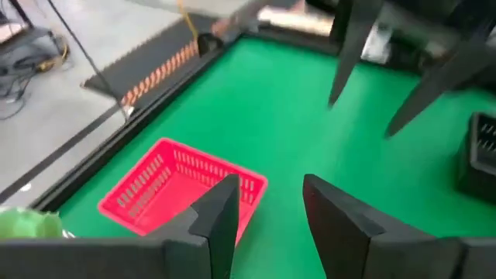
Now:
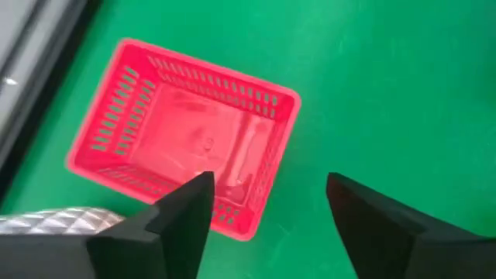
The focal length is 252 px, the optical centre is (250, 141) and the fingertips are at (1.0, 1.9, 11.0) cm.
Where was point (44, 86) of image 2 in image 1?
[101, 156]
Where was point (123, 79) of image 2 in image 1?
[153, 161]
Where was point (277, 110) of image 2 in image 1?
[254, 195]
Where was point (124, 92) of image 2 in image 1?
[151, 170]
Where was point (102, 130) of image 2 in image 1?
[128, 191]
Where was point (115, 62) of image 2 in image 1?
[153, 149]
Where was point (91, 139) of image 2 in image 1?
[119, 194]
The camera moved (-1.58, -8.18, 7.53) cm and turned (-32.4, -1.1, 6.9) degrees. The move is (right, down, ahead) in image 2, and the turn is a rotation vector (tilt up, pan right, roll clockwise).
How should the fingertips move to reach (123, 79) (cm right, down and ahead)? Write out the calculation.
Match in image 1: (153, 161)
Lens distortion: small
Without the rotation = (153, 161) rotated by (32.4, 1.1, -6.9) degrees = (142, 22)
Disparity in y = 22 − 79 = -57 px
Pixels from centre = 22 − 141 = -119 px
Depth = (focal length × move down − pixels from centre × move ahead) / disparity = (252 × (-8.18) − (-119) × 7.53) / (-57) = (-2061.36 − (-896.07)) / (-57) = -1165.29 / (-57) = 20.4 cm
Right of the camera = (x − centre x) × depth / focal length = (123 − 250) × 20.4 / 252 = -10.3 cm
Down from the camera = (y − centre y) × depth / focal length = (79 − 141) × 20.4 / 252 = -5.0 cm
From the fingertips = (right, down, depth) − fingertips = (-10.3, -5.0, 20.4) − (1.0, 1.9, 11.0) = (-11.3, -6.9, 9.4) cm
If I closed now, would that point be between the fingertips? no
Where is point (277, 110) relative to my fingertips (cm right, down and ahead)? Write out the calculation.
Match in image 1: (254, 195)
Lens distortion: small
Without the rotation = (254, 195) rotated by (32.4, 1.1, -6.9) degrees = (257, 47)
Disparity in y = 47 − 110 = -63 px
Pixels from centre = 47 − 141 = -94 px
Depth = (focal length × move down − pixels from centre × move ahead) / disparity = (252 × (-8.18) − (-94) × 7.53) / (-63) = (-2061.36 − (-707.82)) / (-63) = -1353.54 / (-63) = 21.5 cm
Right of the camera = (x − centre x) × depth / focal length = (277 − 250) × 21.5 / 252 = 2.3 cm
Down from the camera = (y − centre y) × depth / focal length = (110 − 141) × 21.5 / 252 = -2.6 cm
From the fingertips = (right, down, depth) − fingertips = (2.3, -2.6, 21.5) − (1.0, 1.9, 11.0) = (1.3, -4.5, 10.5) cm
If I closed now, would that point be between the fingertips? no
